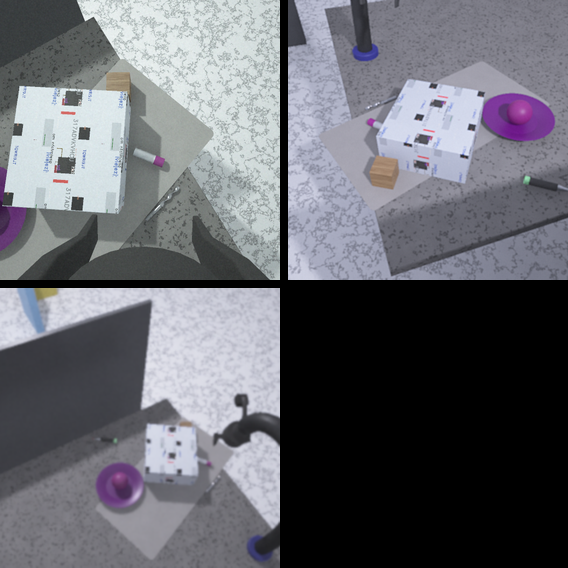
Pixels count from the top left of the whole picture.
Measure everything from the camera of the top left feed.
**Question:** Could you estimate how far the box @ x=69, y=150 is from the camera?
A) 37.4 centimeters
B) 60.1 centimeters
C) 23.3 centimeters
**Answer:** A

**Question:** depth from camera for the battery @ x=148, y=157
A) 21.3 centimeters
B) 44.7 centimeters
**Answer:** B

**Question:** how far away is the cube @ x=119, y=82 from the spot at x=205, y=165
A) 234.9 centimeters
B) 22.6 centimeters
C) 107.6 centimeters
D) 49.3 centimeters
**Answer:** C

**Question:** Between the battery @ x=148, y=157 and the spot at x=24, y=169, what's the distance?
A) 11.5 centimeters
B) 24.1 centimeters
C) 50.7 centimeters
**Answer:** B

